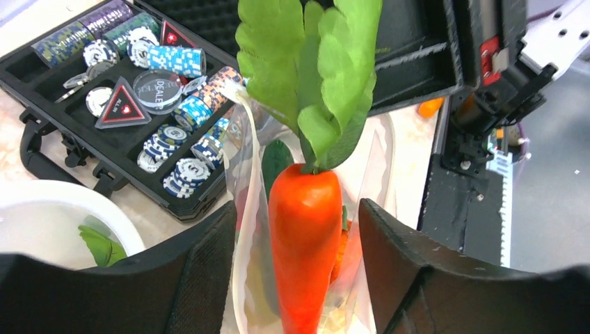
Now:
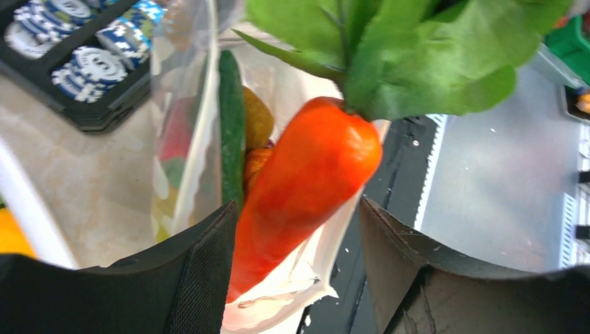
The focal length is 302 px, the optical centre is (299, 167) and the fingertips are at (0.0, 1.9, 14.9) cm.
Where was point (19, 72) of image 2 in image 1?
[143, 183]
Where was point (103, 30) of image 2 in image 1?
[194, 145]
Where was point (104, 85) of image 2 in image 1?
[195, 183]
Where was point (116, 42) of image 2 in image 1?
[203, 151]
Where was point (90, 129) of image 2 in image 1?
[186, 218]
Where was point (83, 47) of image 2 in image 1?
[182, 159]
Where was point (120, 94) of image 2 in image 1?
[206, 189]
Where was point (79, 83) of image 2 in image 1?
[179, 184]
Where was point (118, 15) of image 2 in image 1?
[204, 133]
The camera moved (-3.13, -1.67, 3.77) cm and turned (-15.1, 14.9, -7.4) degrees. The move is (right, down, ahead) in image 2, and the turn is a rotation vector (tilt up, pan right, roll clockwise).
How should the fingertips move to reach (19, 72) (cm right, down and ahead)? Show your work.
Match in image 1: (143, 183)
Lens distortion: small
Corrected for the turn = (143, 183) rotated by (15.1, -14.9, 7.4) degrees = (21, 66)
Disparity in y = 66 - 72 = -6 px, too small to triangulate
Depth: about 23.3 cm
Right of the camera: about -21.9 cm
Down from the camera: about -7.4 cm
From the fingertips = (right, down, depth) - fingertips = (-21.9, -7.4, 23.3) - (0.0, 1.9, 14.9) = (-21.9, -9.3, 8.4) cm
Would the fingertips close on that exact spot? no
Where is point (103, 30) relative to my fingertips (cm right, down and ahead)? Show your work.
Match in image 1: (194, 145)
Lens distortion: small
Corrected for the turn = (194, 145) rotated by (15.1, -14.9, 7.4) degrees = (94, 29)
Disparity in x = 94 - 103 = -9 px, too small to triangulate
Depth: about 25.2 cm
Right of the camera: about -16.7 cm
Down from the camera: about -11.6 cm
From the fingertips = (right, down, depth) - fingertips = (-16.7, -11.6, 25.2) - (0.0, 1.9, 14.9) = (-16.7, -13.5, 10.3) cm
Would the fingertips close on that exact spot? no
